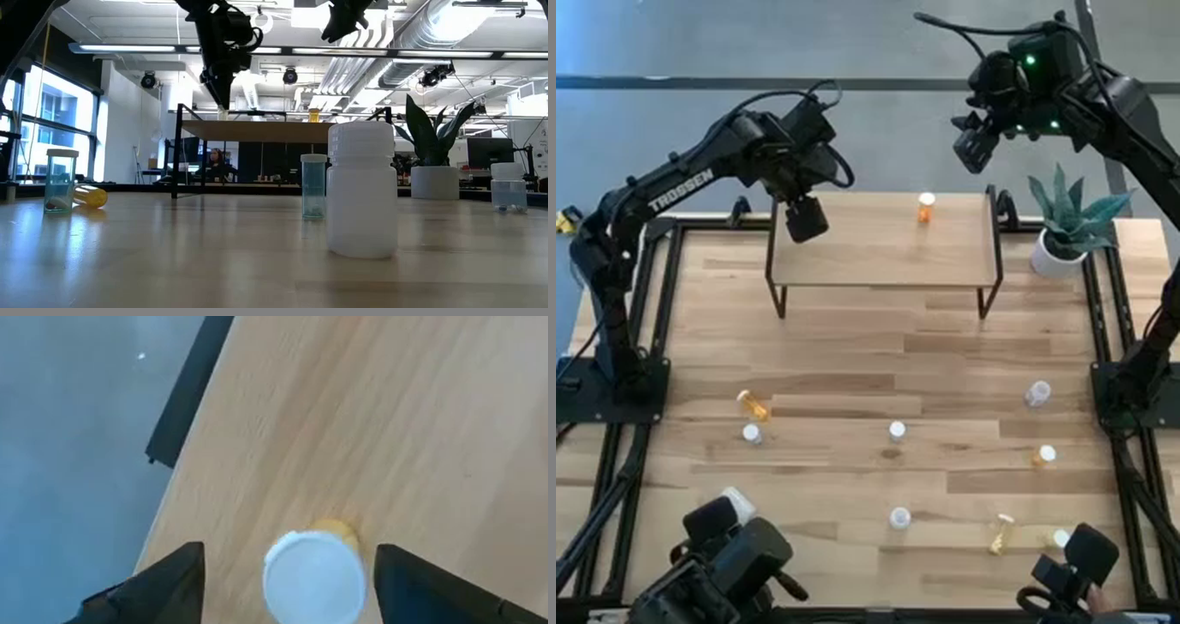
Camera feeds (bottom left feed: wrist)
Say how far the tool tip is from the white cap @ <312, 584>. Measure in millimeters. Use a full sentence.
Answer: The white cap @ <312, 584> is located 6 millimeters from the end effector's fingertips.
